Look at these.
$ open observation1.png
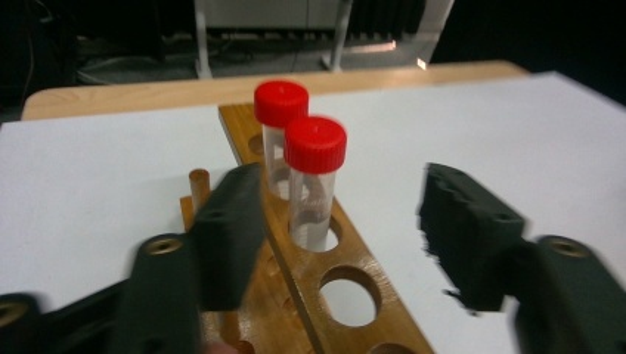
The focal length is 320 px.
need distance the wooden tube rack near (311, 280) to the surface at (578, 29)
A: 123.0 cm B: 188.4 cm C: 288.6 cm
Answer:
A: 123.0 cm
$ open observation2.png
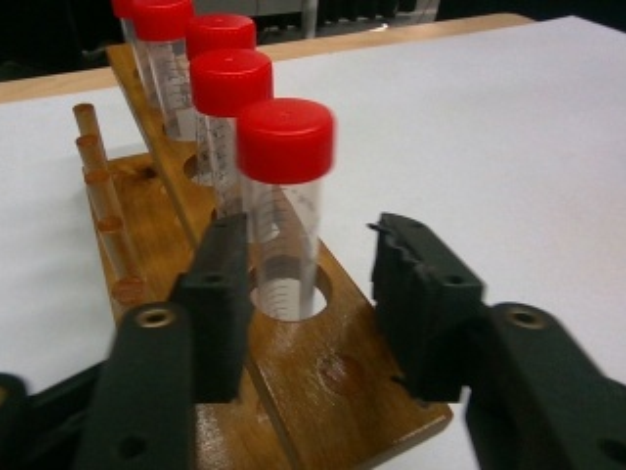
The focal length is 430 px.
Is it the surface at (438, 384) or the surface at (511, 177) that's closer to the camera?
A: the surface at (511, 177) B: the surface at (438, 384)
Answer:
B: the surface at (438, 384)
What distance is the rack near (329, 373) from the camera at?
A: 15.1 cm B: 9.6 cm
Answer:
B: 9.6 cm
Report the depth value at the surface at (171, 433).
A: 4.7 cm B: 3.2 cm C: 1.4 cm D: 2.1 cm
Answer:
A: 4.7 cm
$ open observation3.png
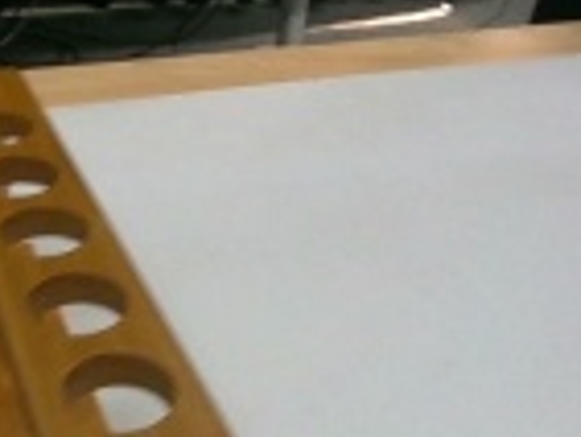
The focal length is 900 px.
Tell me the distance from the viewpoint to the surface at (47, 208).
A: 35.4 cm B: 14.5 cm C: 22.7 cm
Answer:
C: 22.7 cm
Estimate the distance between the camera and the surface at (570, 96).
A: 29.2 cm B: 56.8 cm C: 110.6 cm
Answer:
B: 56.8 cm
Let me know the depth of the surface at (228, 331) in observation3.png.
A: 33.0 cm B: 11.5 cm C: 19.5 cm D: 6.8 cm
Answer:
A: 33.0 cm
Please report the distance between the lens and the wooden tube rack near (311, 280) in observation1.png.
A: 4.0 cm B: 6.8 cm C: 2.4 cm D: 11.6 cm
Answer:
D: 11.6 cm
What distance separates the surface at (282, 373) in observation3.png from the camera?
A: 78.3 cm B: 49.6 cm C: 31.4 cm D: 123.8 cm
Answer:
C: 31.4 cm
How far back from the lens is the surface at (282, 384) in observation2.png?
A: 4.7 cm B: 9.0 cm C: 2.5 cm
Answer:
B: 9.0 cm
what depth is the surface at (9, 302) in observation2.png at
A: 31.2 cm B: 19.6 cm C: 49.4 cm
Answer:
B: 19.6 cm
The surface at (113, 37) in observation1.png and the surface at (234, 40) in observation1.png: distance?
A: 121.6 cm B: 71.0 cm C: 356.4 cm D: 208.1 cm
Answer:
B: 71.0 cm
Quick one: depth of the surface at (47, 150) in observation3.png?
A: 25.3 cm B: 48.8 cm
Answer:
A: 25.3 cm
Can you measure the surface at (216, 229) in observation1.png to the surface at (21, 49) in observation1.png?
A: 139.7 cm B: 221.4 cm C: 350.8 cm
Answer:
A: 139.7 cm
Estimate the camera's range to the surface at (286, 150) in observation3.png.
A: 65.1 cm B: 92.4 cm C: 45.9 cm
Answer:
C: 45.9 cm
